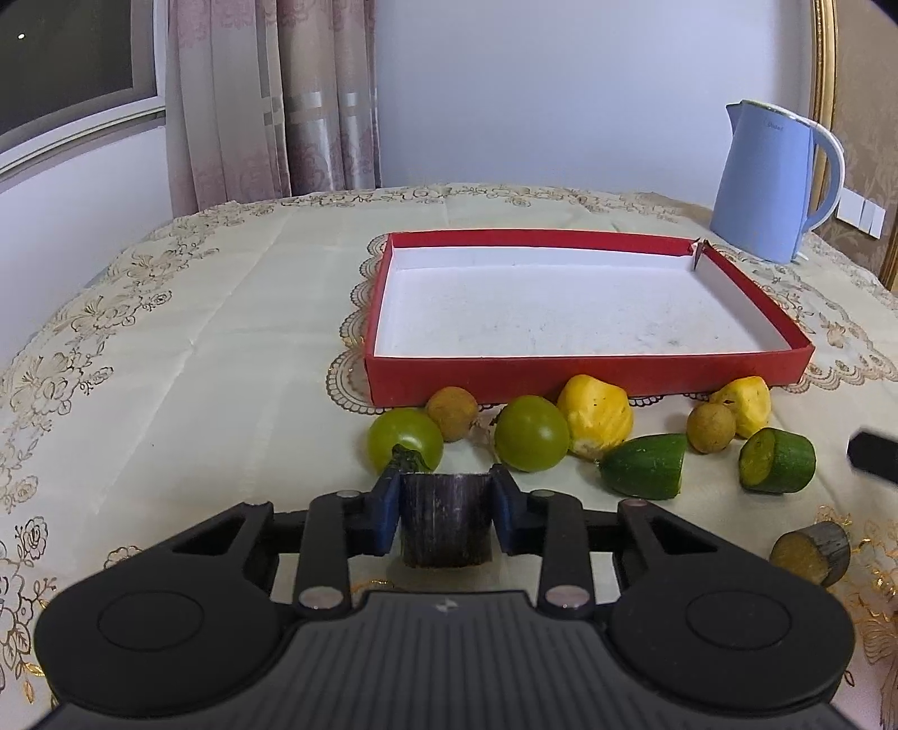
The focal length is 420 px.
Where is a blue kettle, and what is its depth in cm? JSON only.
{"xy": [762, 201], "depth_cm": 43.0}
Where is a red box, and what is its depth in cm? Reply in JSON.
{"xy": [500, 292], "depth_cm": 32.8}
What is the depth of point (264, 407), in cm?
22.9
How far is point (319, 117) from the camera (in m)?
0.78
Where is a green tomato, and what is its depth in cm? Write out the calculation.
Pixel: (409, 427)
Opposite edges: (367, 440), (442, 438)
Apparent span = √((442 - 367)² + (440 - 438)²) = 75 px
Real span ≈ 3.3 cm
Distance from the camera = focal length · real span / apparent span = 420 · 3.3 / 75 = 18.5 cm
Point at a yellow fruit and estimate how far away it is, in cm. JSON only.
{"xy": [596, 411], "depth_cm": 19.4}
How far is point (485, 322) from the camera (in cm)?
29.3
